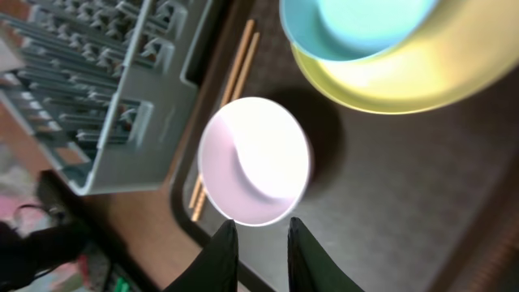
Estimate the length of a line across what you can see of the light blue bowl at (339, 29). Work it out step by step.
True size ≈ 10.6 cm
Edge pixels: (284, 30), (413, 30)
Size in the image = 413 − 284 = 129 px
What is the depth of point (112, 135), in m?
0.29
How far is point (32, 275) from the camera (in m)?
0.37
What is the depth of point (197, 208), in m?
0.33
